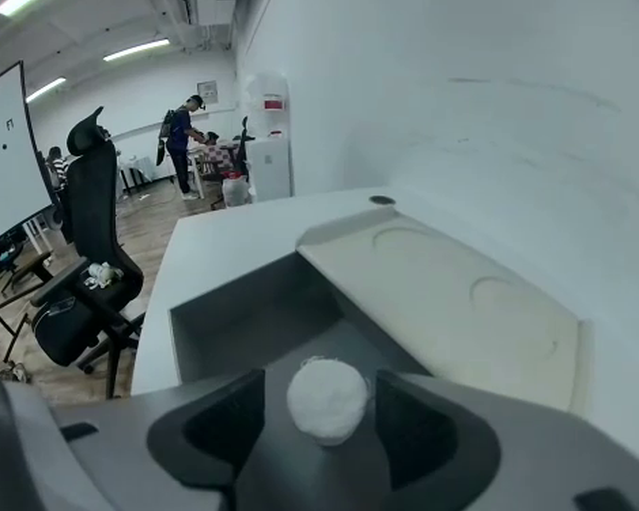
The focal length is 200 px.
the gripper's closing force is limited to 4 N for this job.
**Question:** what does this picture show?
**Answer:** it's a gripper's view of a round white thing between its jaws, above a white table in an office-like room.

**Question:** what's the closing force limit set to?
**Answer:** 4 N

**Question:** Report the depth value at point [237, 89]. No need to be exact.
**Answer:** 3469 millimetres

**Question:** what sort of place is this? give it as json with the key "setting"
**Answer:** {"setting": "indoor office or workshop room"}

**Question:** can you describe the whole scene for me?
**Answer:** a gripper with two dark jaws is over a grey open bin on a white table, with a round white object between the jaws. a cream-coloured panel lies beside the bin, next to a white wall. behind it there's a room with a black office chair, a whiteboard, a water dispenser and a few people.

